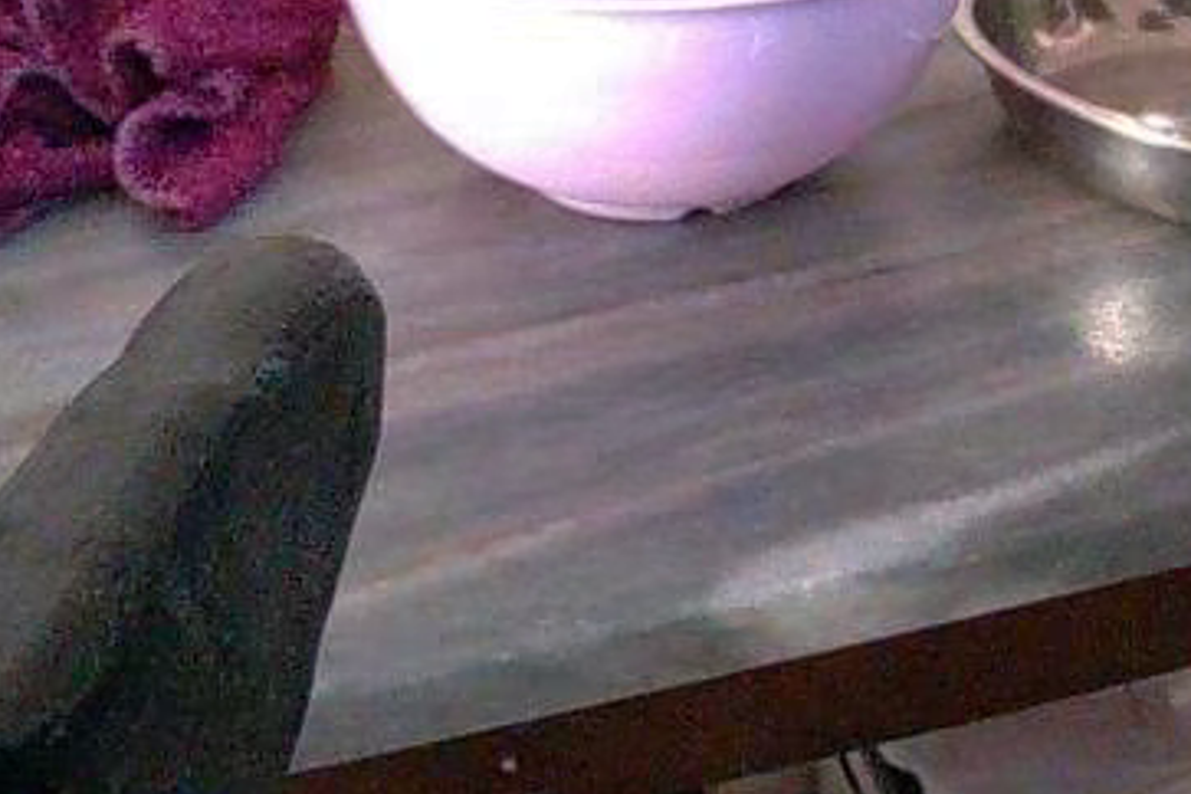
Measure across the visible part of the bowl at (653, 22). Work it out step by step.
Physical size ≈ 12.1 cm
Edge pixels: (359, 22), (946, 22)
Apparent size = 946 - 359 = 587 px
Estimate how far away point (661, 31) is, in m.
0.243
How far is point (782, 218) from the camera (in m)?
0.294
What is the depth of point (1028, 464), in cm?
22.0
